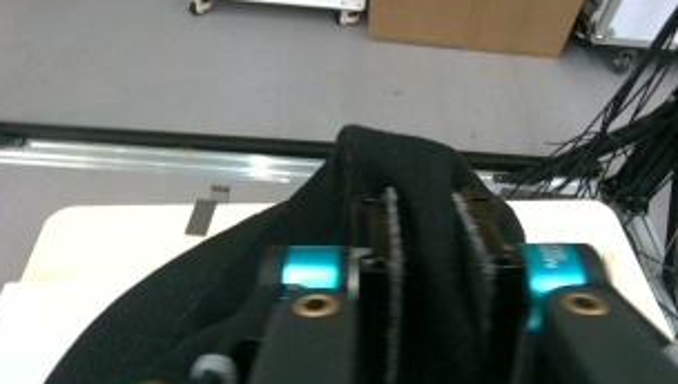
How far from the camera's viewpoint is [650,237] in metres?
1.25

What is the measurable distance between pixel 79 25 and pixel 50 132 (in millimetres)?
602

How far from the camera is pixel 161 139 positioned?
143.0 centimetres

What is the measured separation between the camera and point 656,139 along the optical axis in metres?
1.16

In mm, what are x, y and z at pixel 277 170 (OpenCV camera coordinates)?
(-173, -60, 1415)

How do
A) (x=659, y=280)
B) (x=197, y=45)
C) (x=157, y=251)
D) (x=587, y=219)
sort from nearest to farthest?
(x=157, y=251), (x=587, y=219), (x=659, y=280), (x=197, y=45)

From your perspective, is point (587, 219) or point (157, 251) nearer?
point (157, 251)

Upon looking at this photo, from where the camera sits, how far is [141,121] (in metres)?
1.51

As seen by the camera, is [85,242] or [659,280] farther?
[659,280]

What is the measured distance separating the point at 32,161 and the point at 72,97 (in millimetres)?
271

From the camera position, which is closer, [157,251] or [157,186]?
[157,251]

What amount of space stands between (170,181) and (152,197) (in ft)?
0.22

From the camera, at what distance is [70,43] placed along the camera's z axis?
5.770 feet

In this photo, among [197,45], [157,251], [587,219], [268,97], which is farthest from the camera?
[197,45]

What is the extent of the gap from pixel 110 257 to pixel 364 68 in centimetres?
138.2

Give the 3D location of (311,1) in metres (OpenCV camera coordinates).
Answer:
(-0.100, -0.715, 1.854)

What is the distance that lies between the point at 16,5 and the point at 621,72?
7.448 ft

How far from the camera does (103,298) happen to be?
1.405ft

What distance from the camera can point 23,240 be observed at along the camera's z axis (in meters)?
1.25

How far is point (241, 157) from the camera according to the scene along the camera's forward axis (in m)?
1.45

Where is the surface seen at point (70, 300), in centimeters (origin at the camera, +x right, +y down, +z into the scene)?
(-22.9, 9.3, 42.5)

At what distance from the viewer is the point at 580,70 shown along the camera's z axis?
175.5 cm

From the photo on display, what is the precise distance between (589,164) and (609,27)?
0.71 meters
